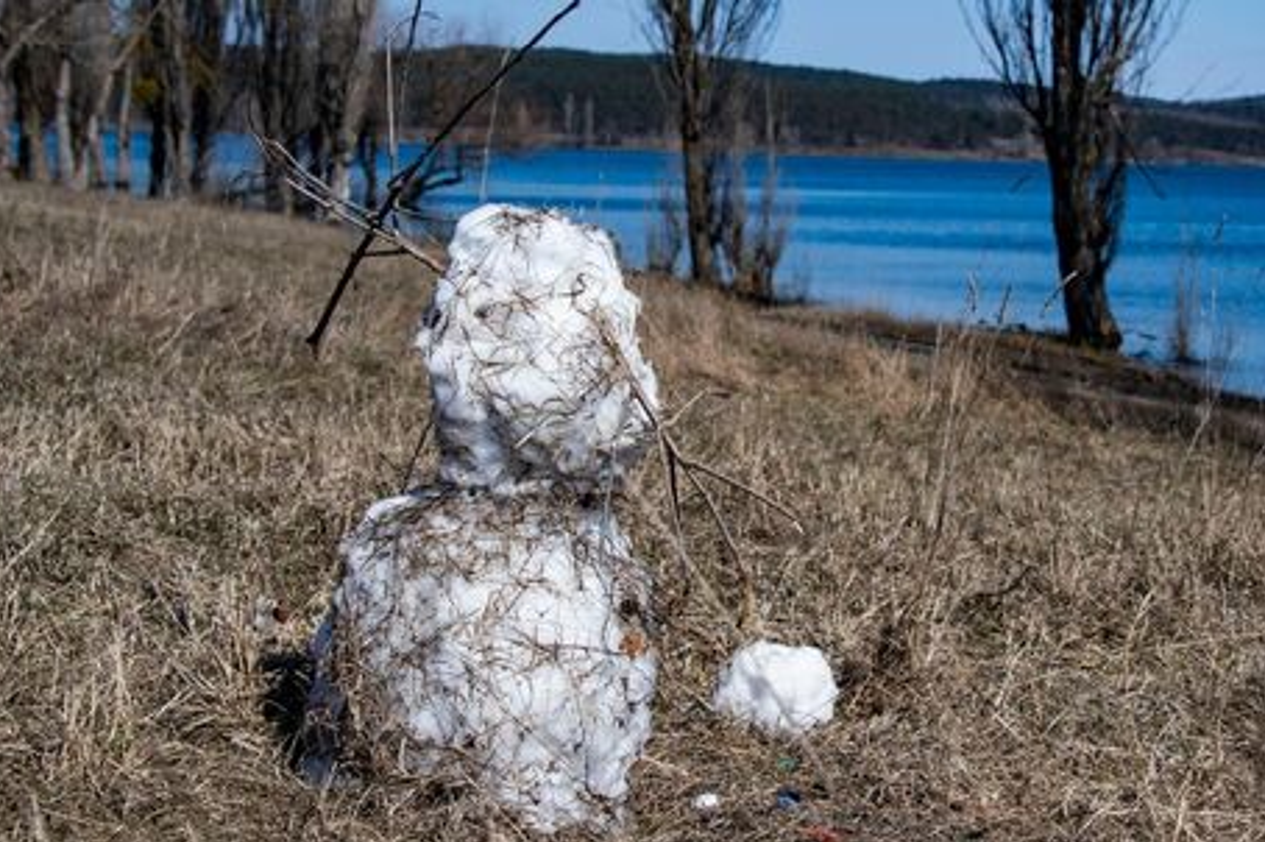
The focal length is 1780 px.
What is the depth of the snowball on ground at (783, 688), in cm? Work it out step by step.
Opposite edges: (713, 691), (840, 691)
Physical size ≈ 28.5 cm
Apparent size = 840 − 713 = 127 px
Distance from the camera = focal length × physical size ÷ apparent size = 1780 × 28.5 ÷ 127 = 399.4 cm
